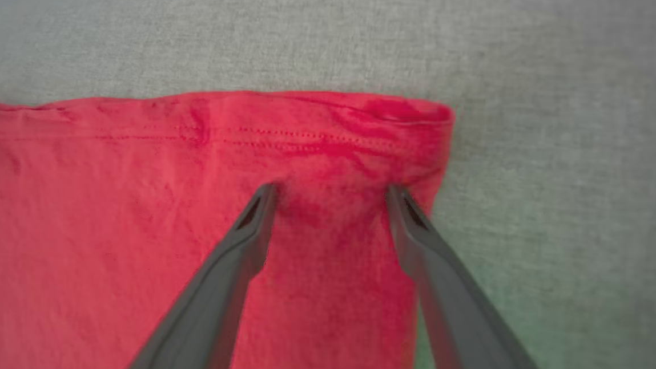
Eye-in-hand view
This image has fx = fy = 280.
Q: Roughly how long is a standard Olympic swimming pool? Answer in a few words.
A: 50 metres
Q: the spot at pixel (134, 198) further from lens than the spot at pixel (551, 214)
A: Yes
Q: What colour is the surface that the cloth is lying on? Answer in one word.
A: Grey
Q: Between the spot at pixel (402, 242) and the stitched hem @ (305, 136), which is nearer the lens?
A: The spot at pixel (402, 242)
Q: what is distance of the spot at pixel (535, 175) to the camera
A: Approximately 9.7 cm
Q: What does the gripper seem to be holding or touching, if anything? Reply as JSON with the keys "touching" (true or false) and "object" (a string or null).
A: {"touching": true, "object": "red cloth"}
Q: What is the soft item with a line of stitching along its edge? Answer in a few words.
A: A piece of fabric, possibly a garment
